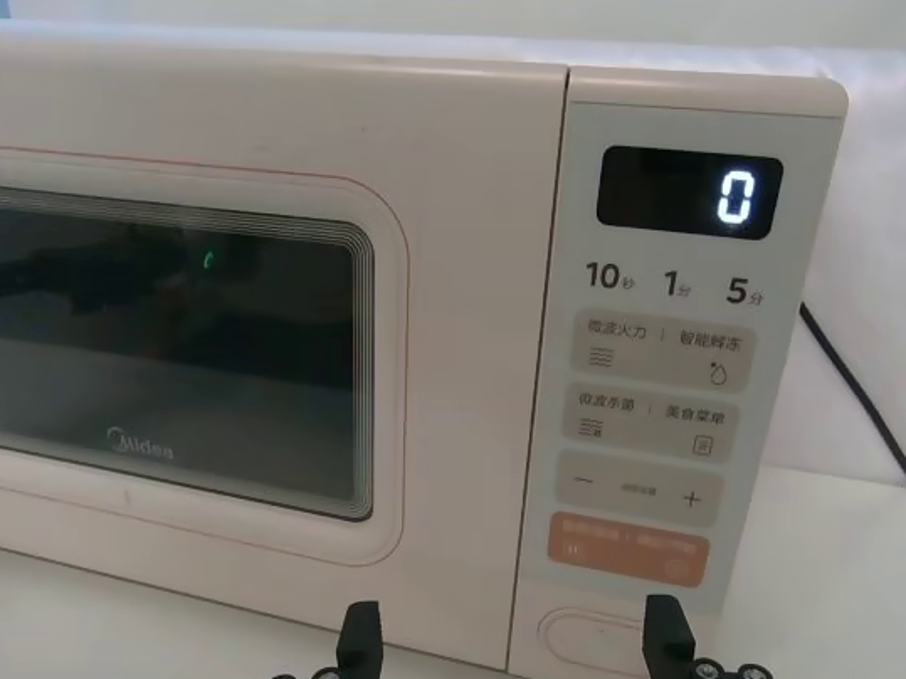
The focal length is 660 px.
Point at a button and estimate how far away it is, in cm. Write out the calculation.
Pixel: (653, 491)
Edges: (559, 475), (718, 502)
Size in pixels = √((718 − 559)² + (502 − 475)²) = 161 px
Real size ≈ 5.6 cm
Distance = focal length × real size / size in pixels = 660 × 5.6 / 161 = 23.0 cm
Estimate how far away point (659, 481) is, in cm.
23.2
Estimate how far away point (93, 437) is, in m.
0.30
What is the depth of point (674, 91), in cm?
18.8
